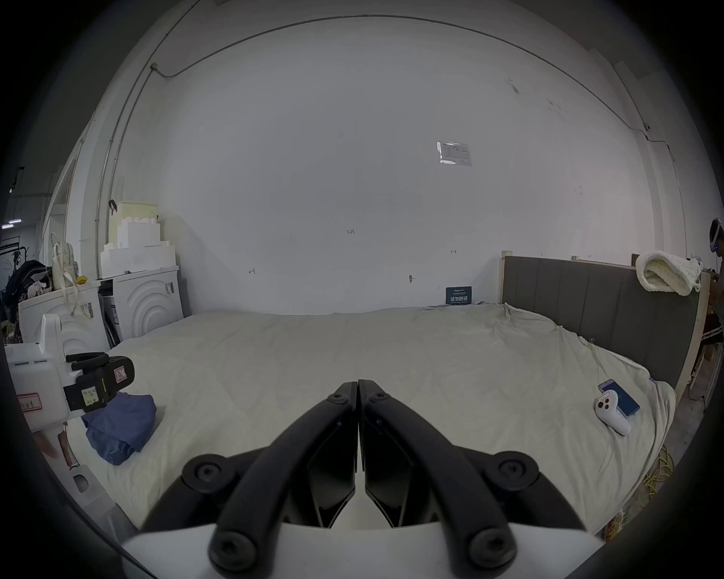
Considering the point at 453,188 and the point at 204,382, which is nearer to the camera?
the point at 204,382

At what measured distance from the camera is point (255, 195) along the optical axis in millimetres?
1165

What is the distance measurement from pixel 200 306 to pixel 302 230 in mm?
979

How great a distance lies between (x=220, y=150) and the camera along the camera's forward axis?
3.621 feet

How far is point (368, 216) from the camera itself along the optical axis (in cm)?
117.8

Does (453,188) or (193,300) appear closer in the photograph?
(453,188)

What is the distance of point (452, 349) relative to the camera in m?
0.661

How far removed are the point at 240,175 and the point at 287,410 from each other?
4.618 ft

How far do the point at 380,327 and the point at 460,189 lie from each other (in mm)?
957

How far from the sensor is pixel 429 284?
123.4 cm

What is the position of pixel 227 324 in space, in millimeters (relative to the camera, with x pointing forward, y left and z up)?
(977, 708, -182)

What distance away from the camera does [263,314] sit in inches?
46.68

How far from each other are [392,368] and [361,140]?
124.4 centimetres

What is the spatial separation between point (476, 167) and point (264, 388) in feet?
5.109

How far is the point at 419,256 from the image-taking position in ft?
3.967

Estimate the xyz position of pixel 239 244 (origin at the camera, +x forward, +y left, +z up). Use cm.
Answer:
(121.8, 79.0, 29.1)

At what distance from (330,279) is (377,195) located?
55.8cm

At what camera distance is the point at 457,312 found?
1.031m

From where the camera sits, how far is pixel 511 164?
1077mm

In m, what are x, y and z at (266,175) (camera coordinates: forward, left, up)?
(1.143, 0.607, 0.720)
